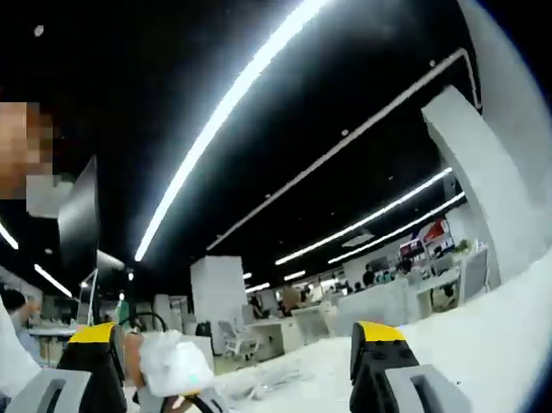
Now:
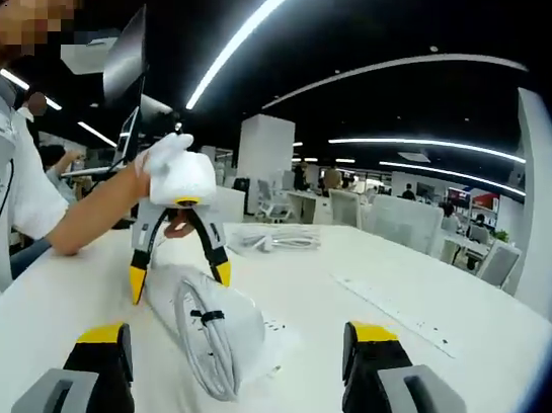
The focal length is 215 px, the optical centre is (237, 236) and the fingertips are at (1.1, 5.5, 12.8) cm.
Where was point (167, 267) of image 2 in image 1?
out of view
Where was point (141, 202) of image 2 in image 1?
[140, 392]
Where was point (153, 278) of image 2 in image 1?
out of view
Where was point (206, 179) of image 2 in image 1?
[202, 371]
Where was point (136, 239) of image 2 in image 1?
out of view
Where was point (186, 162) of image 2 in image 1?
[180, 357]
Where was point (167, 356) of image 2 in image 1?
out of view
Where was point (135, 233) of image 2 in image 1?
out of view
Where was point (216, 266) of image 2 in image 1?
out of view
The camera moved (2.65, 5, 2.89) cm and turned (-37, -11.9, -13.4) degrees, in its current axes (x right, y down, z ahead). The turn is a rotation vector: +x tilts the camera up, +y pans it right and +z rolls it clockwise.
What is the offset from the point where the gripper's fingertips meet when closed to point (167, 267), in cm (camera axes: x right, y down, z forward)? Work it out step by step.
Match in image 1: out of view, so can't triangulate
Depth ≈ 30.2 cm
Right of the camera ≈ -10.3 cm
Down from the camera ≈ 4.6 cm
Offset = (right, down, depth) − fingertips = (-10.3, 4.6, 30.2) − (1.1, 5.5, 12.8) = (-11.4, -0.9, 17.4) cm
Would the fingertips close on that exact spot? no
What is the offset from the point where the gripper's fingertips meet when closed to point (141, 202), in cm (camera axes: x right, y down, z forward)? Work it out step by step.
Match in image 1: (140, 392)
Lens distortion: too large to triangulate
Depth ≈ 25.4 cm
Right of the camera ≈ -12.3 cm
Down from the camera ≈ -4.3 cm
Offset = (right, down, depth) − fingertips = (-12.3, -4.3, 25.4) − (1.1, 5.5, 12.8) = (-13.4, -9.8, 12.6) cm
Would the fingertips close on that exact spot? no
